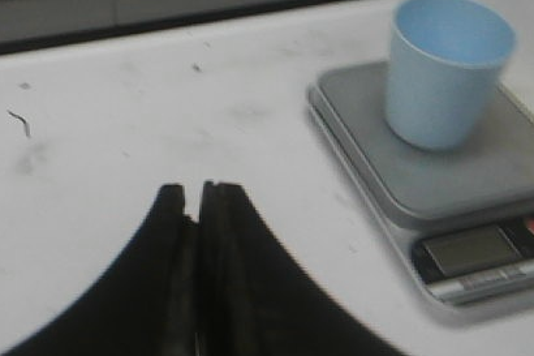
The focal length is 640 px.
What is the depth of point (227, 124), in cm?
50.9
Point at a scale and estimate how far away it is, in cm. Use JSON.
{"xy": [487, 221], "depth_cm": 41.5}
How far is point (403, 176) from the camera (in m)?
0.422
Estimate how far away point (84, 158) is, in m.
0.477
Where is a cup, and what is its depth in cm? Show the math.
Location: (453, 44)
Endpoints: (405, 140), (468, 0)
Size in the image = √((468 − 405)² + (140 − 0)²) = 154 px
Physical size ≈ 10.2 cm
Depth = focal length × physical size / size in the image = 640 × 10.2 / 154 = 42.4 cm
